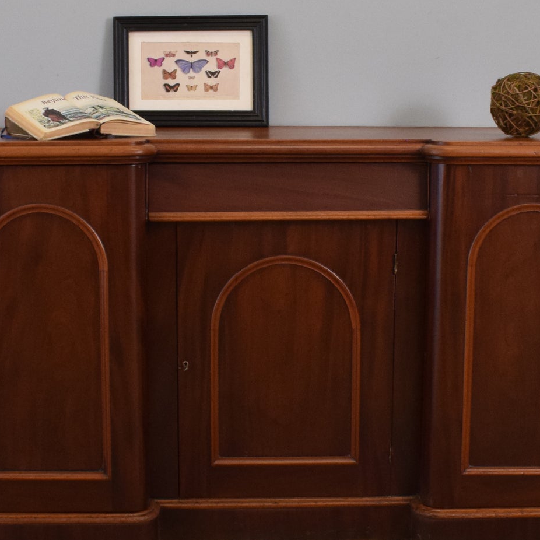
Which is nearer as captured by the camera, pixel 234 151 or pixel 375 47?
pixel 234 151

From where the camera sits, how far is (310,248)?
7.54ft

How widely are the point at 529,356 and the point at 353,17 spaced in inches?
38.3

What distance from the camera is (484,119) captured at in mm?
2674

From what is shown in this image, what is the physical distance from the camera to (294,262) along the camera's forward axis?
230 centimetres

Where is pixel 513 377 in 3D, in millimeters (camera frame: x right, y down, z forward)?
(547, 240, 2284)

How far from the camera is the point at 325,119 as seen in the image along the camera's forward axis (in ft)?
8.71

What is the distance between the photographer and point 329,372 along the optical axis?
7.68 ft

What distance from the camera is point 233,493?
7.78ft

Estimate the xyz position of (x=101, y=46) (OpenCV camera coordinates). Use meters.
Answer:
(-0.43, -0.56, 2.62)

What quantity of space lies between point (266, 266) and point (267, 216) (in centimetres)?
12

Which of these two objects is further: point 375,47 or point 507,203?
point 375,47

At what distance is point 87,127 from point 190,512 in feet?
2.97

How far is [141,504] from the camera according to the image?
229cm

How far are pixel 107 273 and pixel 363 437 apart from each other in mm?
701

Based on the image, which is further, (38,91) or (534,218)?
(38,91)

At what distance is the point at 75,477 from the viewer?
7.44ft

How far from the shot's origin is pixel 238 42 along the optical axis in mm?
2612

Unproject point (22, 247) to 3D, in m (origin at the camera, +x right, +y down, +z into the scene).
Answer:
(-0.53, -0.05, 2.21)

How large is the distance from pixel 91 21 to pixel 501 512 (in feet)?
5.12

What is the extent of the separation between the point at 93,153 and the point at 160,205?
0.20 metres
